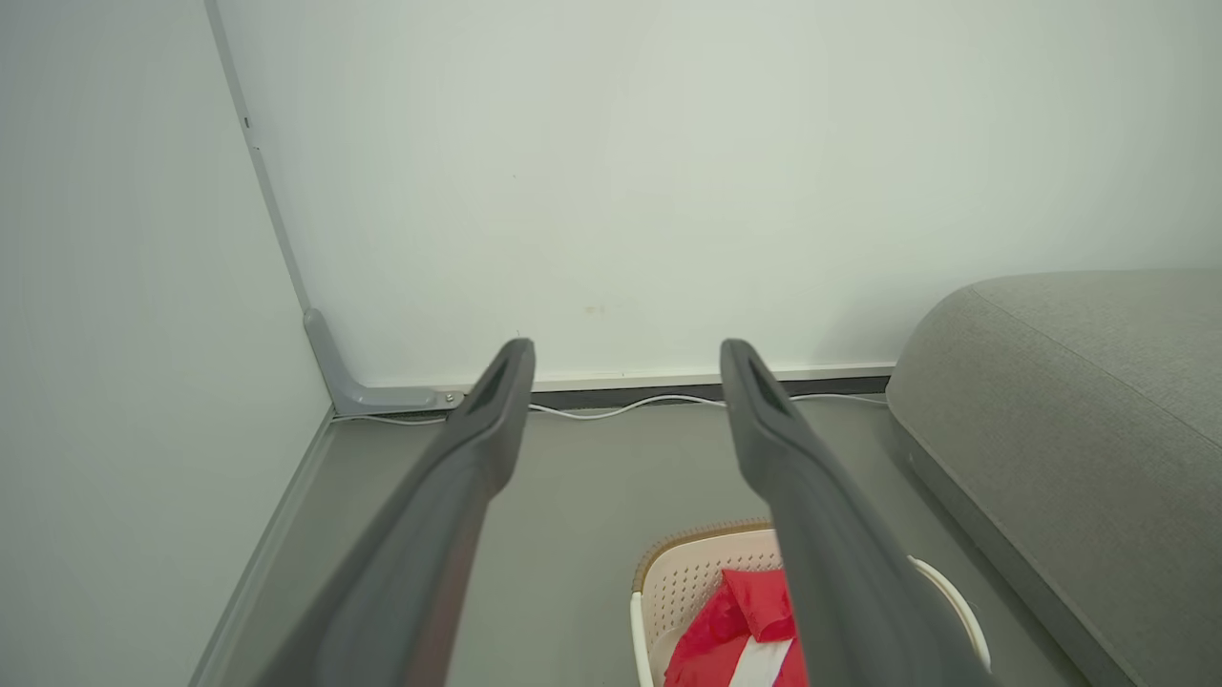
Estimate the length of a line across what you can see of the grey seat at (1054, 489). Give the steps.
Actual size ≈ 39.1 cm
Edges: (1054, 274), (1054, 635)
Size in pixels = 635 - 274 = 361 px
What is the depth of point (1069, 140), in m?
0.623
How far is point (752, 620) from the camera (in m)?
0.408
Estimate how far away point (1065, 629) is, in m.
0.423
